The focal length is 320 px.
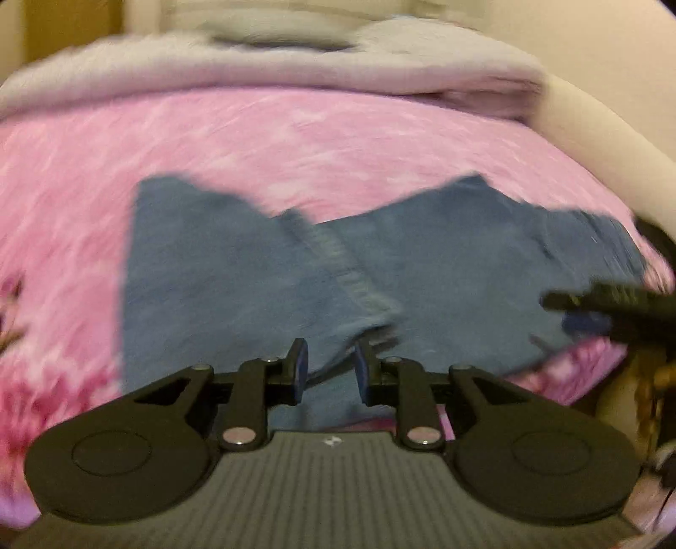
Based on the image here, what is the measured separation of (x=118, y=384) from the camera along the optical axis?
176 millimetres

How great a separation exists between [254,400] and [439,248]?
0.277m

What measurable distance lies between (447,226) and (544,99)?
1126mm

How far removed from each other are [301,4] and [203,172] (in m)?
1.963

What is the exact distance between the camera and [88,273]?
0.234 meters

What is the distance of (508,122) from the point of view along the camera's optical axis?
37.34 inches

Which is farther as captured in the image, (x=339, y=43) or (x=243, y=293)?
(x=339, y=43)

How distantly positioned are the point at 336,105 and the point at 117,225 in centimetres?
55.7

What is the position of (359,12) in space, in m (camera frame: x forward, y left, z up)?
(1.645, -0.180, 1.812)

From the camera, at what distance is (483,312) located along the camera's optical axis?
0.267 m

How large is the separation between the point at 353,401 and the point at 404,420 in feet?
0.442

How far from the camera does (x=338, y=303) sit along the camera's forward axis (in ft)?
0.808

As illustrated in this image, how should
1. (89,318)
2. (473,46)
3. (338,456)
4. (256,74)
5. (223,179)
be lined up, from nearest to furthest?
(338,456) → (89,318) → (223,179) → (256,74) → (473,46)

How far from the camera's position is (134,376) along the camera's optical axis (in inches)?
6.82

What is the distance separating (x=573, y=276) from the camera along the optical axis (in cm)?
32.8

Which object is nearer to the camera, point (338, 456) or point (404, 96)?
point (338, 456)

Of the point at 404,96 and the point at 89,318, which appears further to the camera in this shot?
the point at 404,96

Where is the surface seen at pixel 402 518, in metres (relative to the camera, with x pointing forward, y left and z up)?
(0.038, -0.011, -0.039)

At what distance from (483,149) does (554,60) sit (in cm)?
98.9

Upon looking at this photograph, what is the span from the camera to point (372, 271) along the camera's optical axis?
0.276 metres

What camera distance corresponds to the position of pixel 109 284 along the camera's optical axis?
23.2 cm

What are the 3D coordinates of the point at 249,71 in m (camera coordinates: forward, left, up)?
(0.653, 0.209, 0.501)

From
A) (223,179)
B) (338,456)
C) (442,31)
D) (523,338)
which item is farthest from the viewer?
(442,31)
